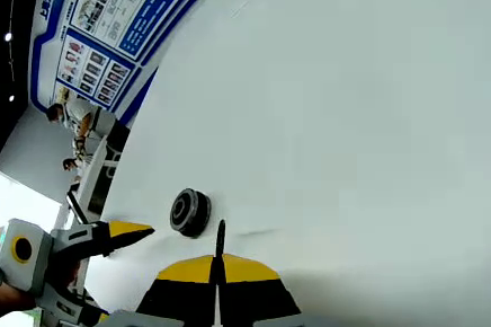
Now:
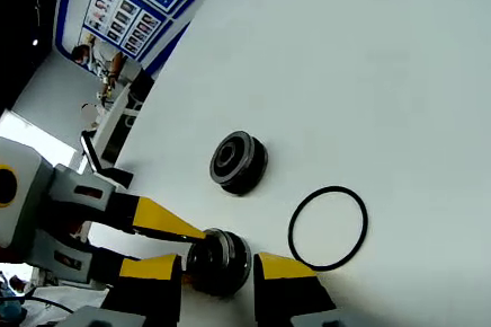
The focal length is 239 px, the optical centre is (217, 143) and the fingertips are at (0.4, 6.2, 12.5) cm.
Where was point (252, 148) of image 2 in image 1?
[196, 200]
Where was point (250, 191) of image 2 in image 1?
[201, 233]
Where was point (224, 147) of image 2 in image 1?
[177, 202]
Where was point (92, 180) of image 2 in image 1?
[79, 228]
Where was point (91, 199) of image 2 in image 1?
[80, 237]
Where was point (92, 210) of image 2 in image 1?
[84, 243]
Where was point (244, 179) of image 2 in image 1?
[193, 226]
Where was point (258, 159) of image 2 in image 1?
[202, 208]
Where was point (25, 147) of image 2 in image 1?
[32, 224]
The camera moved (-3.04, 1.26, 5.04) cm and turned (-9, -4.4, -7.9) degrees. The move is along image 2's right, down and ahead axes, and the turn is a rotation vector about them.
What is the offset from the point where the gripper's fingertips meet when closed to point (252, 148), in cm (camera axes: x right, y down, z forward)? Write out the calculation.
In image 1: (196, 200)
Lens distortion: small
Without the rotation = (196, 200) rotated by (9, 4.4, 7.9) degrees = (210, 159)
Disparity in x = 210 - 252 = -42 px
Pixels from centre = 210 - 217 = -7 px
Depth = (focal length · move right - pixels from centre · move ahead) / disparity = (239 · (-3.04) - (-7) · 5.04) / (-42) = (-726.56 - (-35.28)) / (-42) = -691.28 / (-42) = 16.5 cm
Right of the camera = (x - centre x) · depth / focal length = (252 - 217) · 16.5 / 239 = 2.4 cm
Down from the camera = (y - centre y) · depth / focal length = (148 - 143) · 16.5 / 239 = 0.3 cm
Offset = (right, down, depth) - fingertips = (2.4, 0.3, 16.5) - (0.4, 6.2, 12.5) = (2.0, -5.9, 4.0) cm
Between the fingers? no
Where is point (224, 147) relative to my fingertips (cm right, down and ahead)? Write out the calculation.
In image 1: (177, 202)
Lens distortion: too large to triangulate
Estimated depth ≈ 17.4 cm
Right of the camera = (x - centre x) · depth / focal length = (224 - 217) · 17.4 / 239 = 0.5 cm
Down from the camera = (y - centre y) · depth / focal length = (147 - 143) · 17.4 / 239 = 0.3 cm
Offset = (right, down, depth) - fingertips = (0.5, 0.3, 17.4) - (0.4, 6.2, 12.5) = (0.1, -5.9, 4.9) cm
Between the fingers? no
